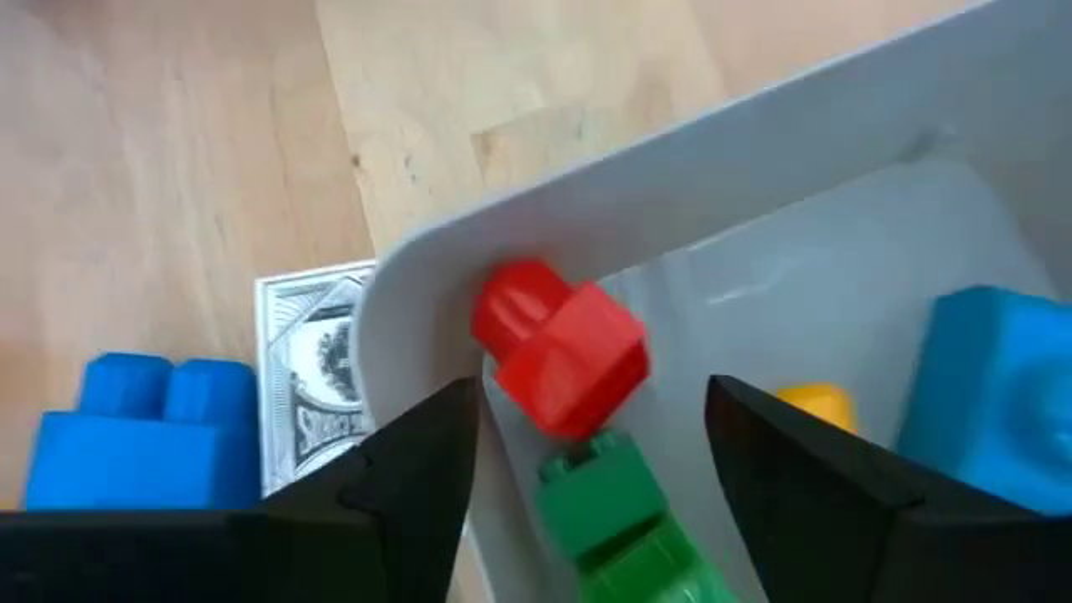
Someone named the side of the red brick at [561, 354] that the blue brick at [997, 377] is on and got it right. Which side did they name, left or right?
Right.
Which half of the picture would contain the part of the grey bin at [788, 153], right or left, after a flip that keeps the top and bottom edges where they are?
Left.
With a barrier placed midway between the blue brick at [997, 377] and the red brick at [561, 354], which side of it in the image, left or right, would the arm reach to grab the red brick at [561, 354]?
Left.
If you stood in front of the camera looking at it, would the grey bin at [788, 153] be on your left?
Yes.
